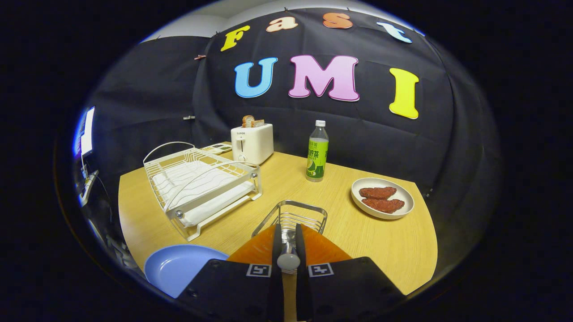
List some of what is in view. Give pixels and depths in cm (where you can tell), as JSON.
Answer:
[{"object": "plastic bottle", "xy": [317, 154], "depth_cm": 41.5}, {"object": "spoon", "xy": [288, 260], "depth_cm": 7.3}, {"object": "plate", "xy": [177, 268]}, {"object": "white wire dish rack", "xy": [202, 183]}, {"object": "toaster", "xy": [251, 143], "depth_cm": 48.8}, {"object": "wire basket", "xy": [293, 216]}]

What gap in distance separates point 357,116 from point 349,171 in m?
0.288

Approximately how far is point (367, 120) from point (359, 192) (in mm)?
405

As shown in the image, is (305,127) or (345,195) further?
(305,127)

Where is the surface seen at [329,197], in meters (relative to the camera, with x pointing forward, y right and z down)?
(0.367, 0.102, 0.092)

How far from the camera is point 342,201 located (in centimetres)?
34.4

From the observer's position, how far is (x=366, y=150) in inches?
24.17

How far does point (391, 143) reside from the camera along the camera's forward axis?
0.556 meters

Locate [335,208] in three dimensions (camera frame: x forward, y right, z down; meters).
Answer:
(0.322, 0.105, 0.111)

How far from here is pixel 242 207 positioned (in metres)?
0.326

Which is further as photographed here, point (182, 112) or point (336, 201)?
point (182, 112)

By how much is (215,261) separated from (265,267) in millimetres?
32

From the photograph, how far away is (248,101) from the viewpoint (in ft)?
2.454

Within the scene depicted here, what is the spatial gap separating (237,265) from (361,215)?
0.305 meters

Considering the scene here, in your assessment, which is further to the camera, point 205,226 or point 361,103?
point 361,103

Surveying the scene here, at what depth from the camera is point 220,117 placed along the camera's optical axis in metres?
0.883

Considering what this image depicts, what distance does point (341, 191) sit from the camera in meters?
0.393

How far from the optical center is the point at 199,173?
0.458m
